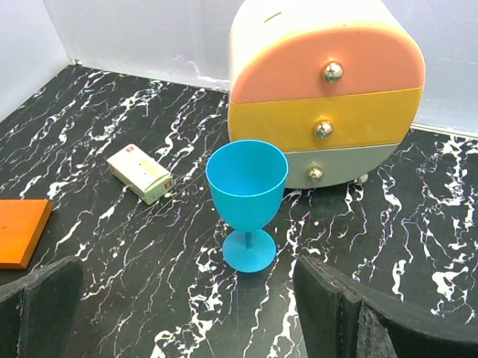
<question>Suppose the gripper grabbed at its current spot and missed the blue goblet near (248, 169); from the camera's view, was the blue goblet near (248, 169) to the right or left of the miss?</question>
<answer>right</answer>
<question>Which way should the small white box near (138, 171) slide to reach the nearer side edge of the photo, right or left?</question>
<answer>left</answer>
